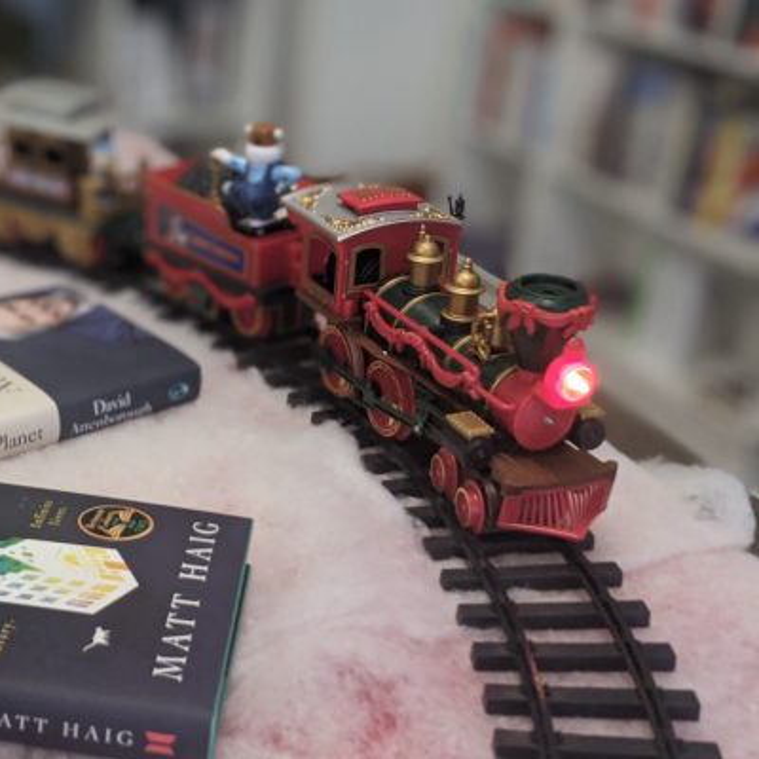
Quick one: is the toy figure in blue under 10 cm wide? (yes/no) Yes.
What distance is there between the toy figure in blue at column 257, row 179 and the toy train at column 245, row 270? 5.4 cm.
